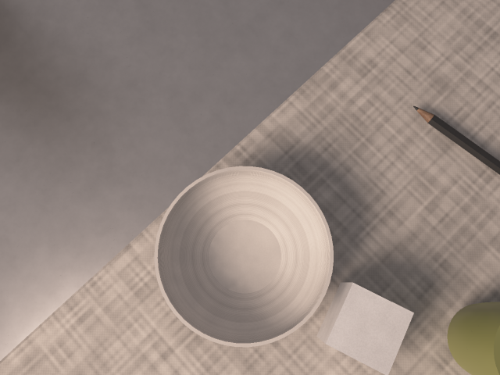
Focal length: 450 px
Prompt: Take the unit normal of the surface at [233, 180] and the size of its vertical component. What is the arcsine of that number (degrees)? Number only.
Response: 33

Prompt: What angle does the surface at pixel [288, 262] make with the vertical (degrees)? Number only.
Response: 61

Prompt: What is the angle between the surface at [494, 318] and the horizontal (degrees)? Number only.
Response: 90

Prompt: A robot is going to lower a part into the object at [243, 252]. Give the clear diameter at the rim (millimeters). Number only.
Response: 110

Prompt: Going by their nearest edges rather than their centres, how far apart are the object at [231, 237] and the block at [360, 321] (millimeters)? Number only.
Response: 12

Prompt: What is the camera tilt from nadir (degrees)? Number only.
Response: 12

